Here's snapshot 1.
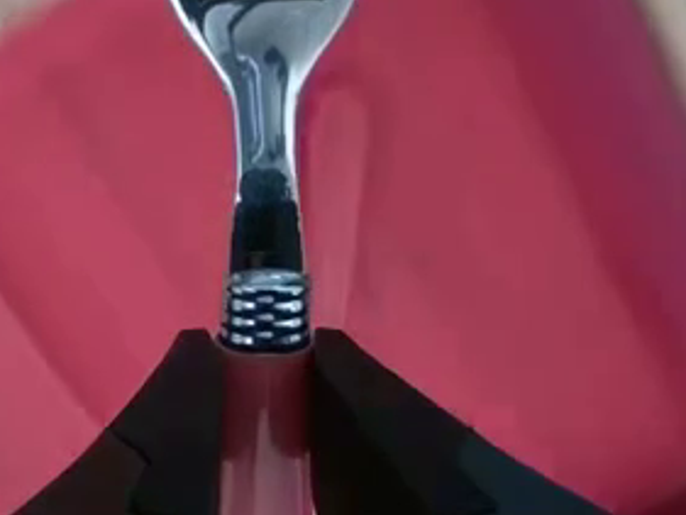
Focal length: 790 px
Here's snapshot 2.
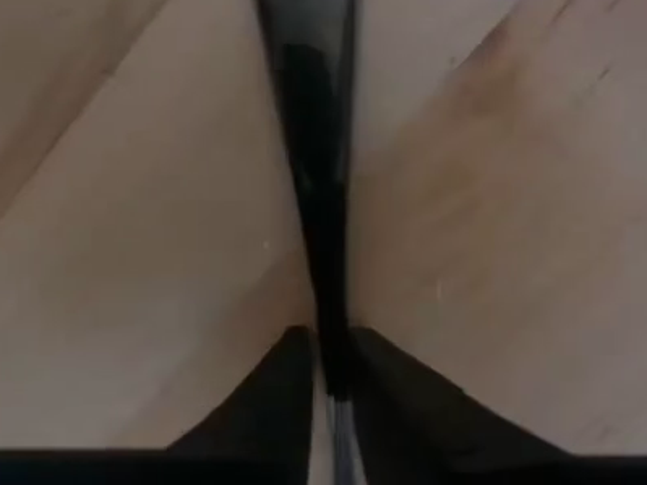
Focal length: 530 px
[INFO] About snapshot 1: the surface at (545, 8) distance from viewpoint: 8.7 inches
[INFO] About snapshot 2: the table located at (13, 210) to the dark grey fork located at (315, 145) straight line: 2.3 inches
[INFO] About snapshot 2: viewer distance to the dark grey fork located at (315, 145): 3.9 inches
